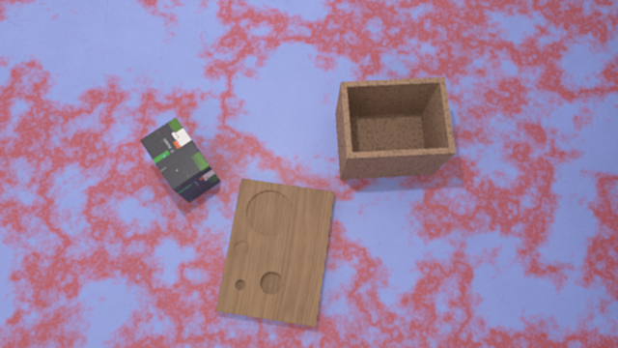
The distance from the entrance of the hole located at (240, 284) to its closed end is 0.5 cm.
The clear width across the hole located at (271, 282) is 2.3 cm.
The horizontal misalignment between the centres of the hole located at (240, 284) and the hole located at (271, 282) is 3.1 cm.
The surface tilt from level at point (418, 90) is 90°.
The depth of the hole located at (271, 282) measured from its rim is 0.8 cm.
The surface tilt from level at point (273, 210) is 0°.
